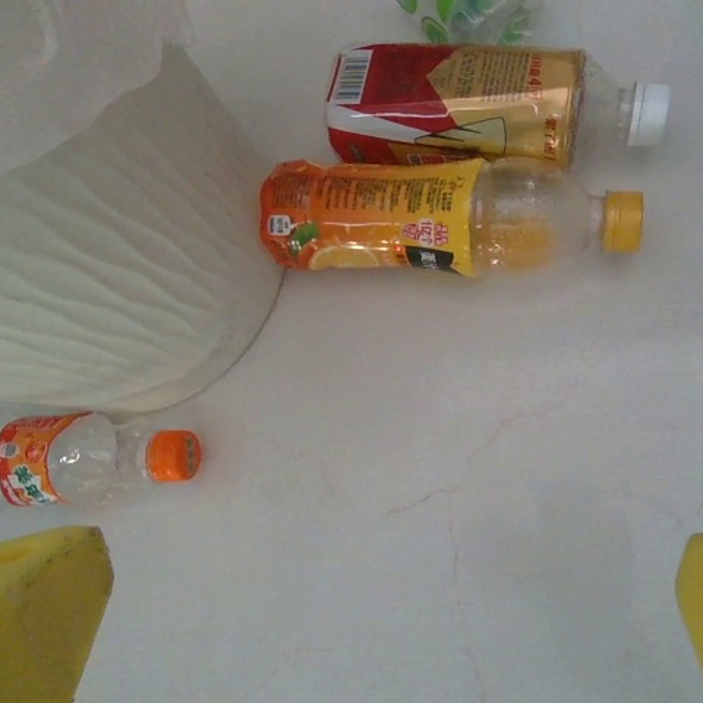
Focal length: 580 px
Is it accurate to tell a viewer of this photo that the red-gold bottle at [462, 106] sits on the right side of the thin liner?
yes
Starting at the thin liner in the picture, which horizontal direction leads toward the red-gold bottle at [462, 106], right or left?
right
Would the lens need a shorter focus distance for the red-gold bottle at [462, 106] than for the thin liner?
no
If a lamp at the camera lit two equally pale objects, which would get less light, the thin liner or the red-gold bottle at [462, 106]?
the red-gold bottle
